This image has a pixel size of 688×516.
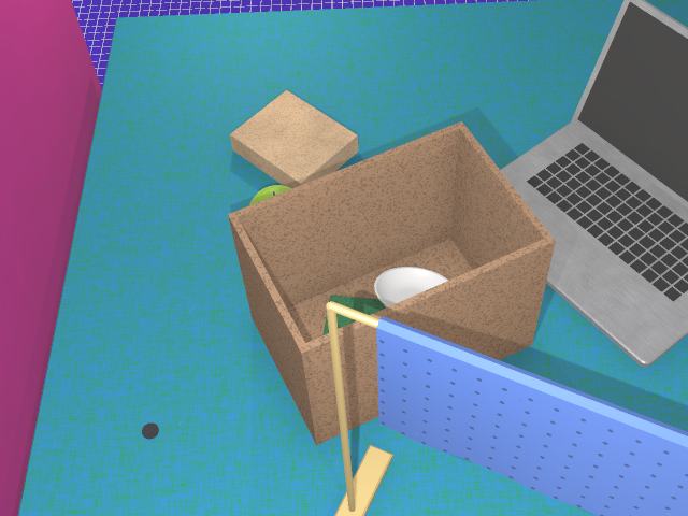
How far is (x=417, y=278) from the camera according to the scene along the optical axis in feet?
4.11

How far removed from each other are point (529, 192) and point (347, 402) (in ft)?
1.43

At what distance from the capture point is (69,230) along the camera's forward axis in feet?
5.05

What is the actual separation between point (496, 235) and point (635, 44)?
357 mm

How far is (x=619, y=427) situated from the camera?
2.177ft

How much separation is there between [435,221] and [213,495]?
0.45 meters

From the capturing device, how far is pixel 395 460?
43.96 inches

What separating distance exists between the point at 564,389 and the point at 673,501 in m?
0.13

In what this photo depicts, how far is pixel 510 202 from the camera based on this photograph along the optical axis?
1069 mm

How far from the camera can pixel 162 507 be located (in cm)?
109.6

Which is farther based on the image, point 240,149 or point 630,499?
point 240,149

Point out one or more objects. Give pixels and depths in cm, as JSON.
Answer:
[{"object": "laptop", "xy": [621, 187], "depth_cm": 132.4}, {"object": "box", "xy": [294, 141], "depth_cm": 137.1}]

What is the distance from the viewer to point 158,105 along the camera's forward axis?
4.841 feet

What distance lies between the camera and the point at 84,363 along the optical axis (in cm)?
121.2

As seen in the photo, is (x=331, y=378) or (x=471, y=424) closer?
(x=471, y=424)

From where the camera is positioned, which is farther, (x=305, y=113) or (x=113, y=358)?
(x=305, y=113)

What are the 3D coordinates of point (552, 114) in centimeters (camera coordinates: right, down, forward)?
(31.2, -21.5, 142.7)

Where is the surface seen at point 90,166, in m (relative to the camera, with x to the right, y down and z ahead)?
(-0.375, -0.136, 1.409)
